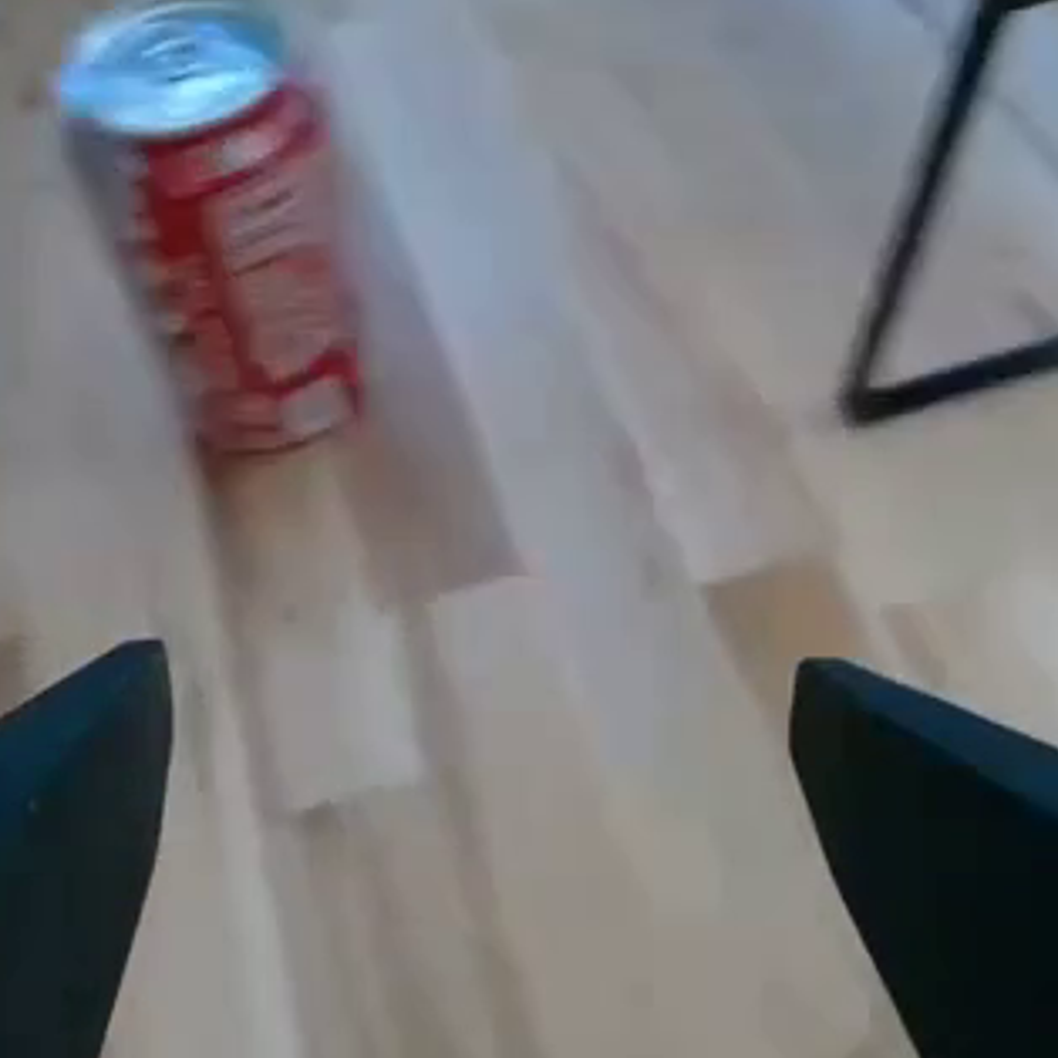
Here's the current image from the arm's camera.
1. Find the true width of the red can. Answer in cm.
5.9
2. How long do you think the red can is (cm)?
12.9
